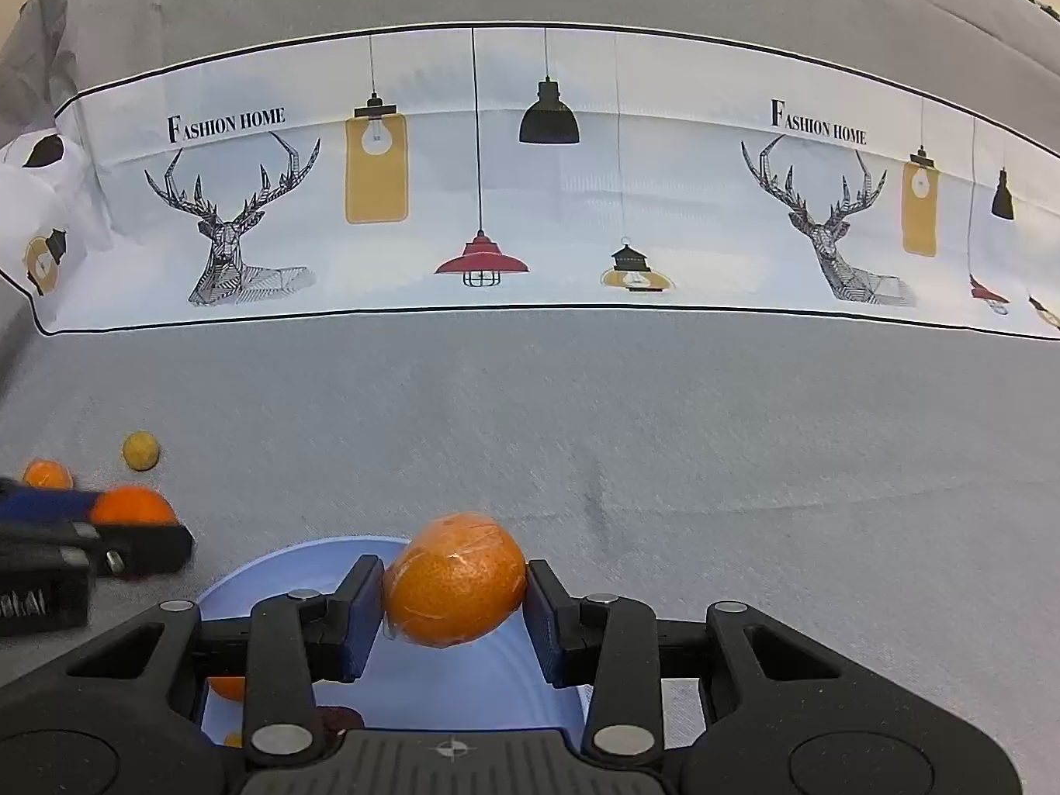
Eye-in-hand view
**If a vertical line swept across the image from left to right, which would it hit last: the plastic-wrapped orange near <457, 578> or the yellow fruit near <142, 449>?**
The plastic-wrapped orange

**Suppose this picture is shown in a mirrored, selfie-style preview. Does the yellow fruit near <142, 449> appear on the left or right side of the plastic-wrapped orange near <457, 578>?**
Right

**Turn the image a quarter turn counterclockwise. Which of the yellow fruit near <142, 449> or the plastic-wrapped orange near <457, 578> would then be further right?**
The plastic-wrapped orange

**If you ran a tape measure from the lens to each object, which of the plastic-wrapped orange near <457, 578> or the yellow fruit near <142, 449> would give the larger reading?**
The yellow fruit

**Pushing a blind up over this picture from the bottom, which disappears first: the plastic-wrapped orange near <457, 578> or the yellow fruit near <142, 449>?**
The plastic-wrapped orange

